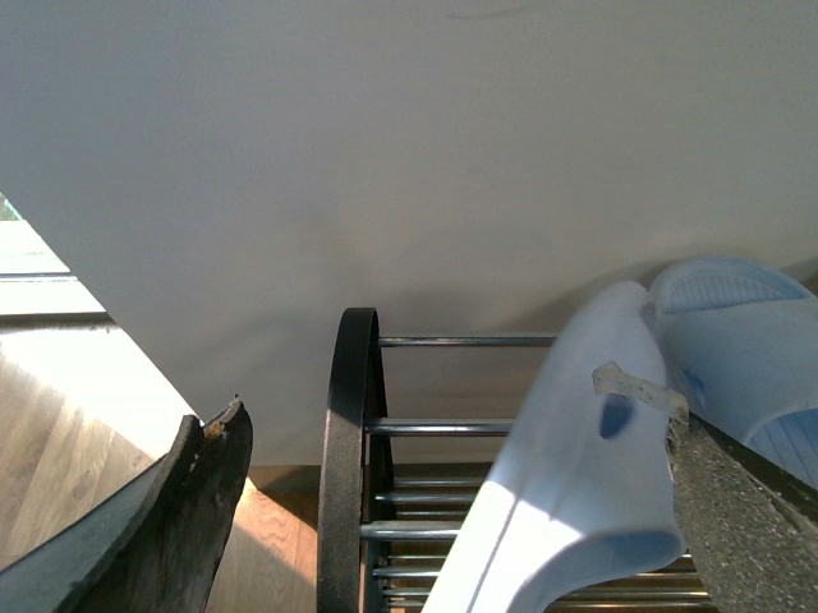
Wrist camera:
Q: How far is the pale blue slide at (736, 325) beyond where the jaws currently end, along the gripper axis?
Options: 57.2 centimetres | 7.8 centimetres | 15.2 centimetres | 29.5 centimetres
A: 15.2 centimetres
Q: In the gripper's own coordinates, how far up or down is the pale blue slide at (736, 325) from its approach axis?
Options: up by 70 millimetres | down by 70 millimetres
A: down by 70 millimetres
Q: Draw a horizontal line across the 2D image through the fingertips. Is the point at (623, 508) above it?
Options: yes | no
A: no
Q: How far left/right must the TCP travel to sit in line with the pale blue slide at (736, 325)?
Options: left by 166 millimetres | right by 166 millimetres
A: right by 166 millimetres
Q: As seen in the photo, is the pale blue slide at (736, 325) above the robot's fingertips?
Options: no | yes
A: yes
